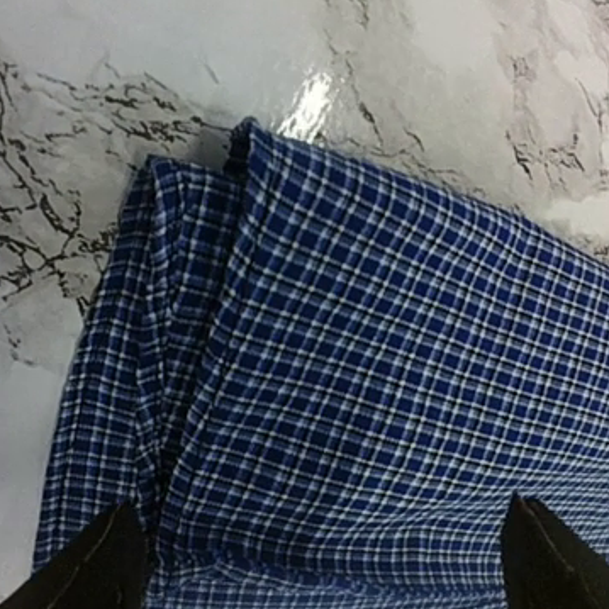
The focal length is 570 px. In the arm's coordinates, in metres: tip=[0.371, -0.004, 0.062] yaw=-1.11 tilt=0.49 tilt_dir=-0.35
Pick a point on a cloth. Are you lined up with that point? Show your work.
Cloth: at (338, 353)
Going straight down, the gripper lands at: (265, 451)
Offset right in the image ≈ 0.019 m
Offset up in the image ≈ 0.022 m
Image right, in the arm's axes = (cos(yaw), sin(yaw)) = (cos(-1.11), sin(-1.11)) = (0.445, -0.896)
Image up, in the arm's axes = (-sin(yaw), cos(yaw)) = (0.896, 0.445)
Move = offset right · image right + offset up · image up = 0.019 · (0.445, -0.896) + 0.022 · (0.896, 0.445) = (0.028, -0.007) m
Target = tip + move = (0.371, -0.004) + (0.028, -0.007) = (0.399, -0.011) m
Length of the move = √(0.028² + (-0.007)²) = 0.029 m
Lined up (within 0.02 m)? 0.029 ≥ 0.02, so no
